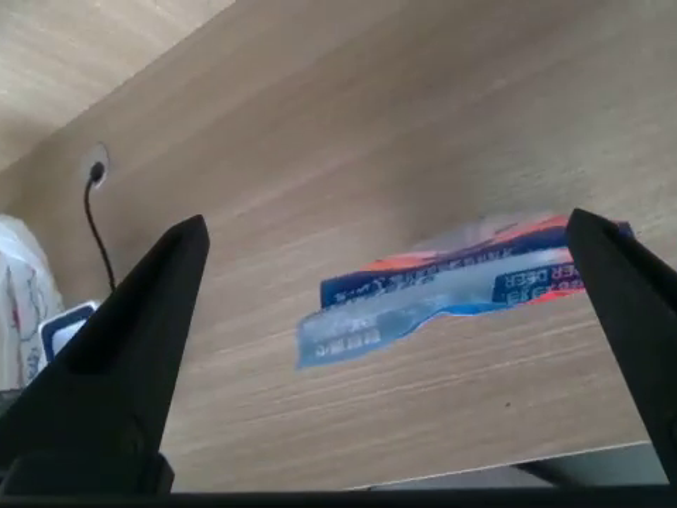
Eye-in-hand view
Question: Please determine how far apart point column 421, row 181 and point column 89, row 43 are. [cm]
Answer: I'd say 41.0 centimeters.

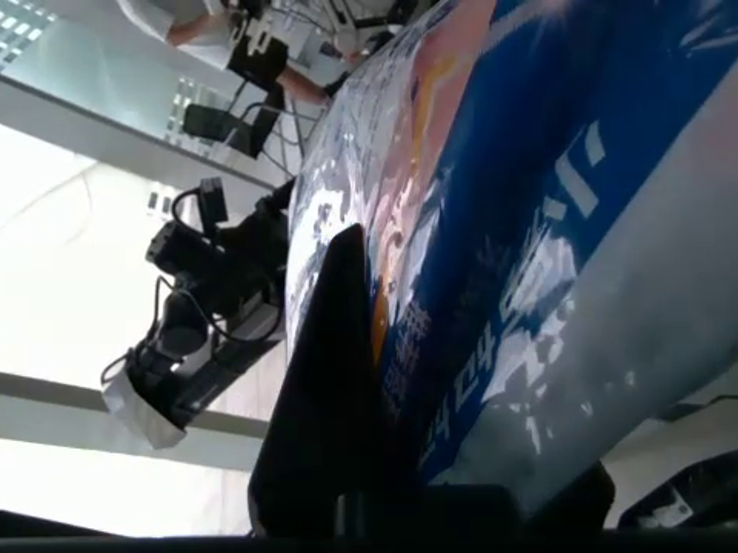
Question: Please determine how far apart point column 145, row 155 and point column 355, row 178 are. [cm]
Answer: I'd say 294.4 centimeters.

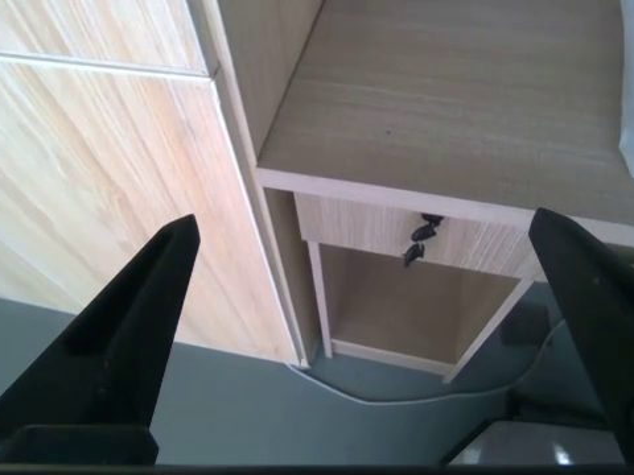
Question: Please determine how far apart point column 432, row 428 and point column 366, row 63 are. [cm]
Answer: I'd say 81.3 centimeters.

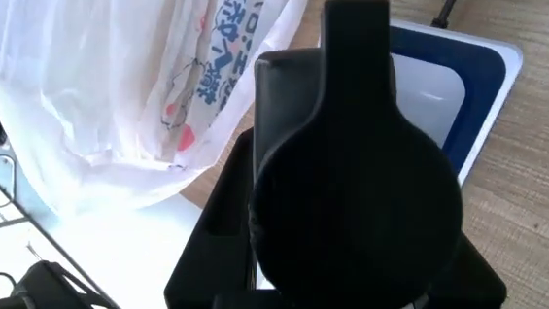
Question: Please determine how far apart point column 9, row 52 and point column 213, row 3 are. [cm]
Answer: I'd say 16.2 centimeters.

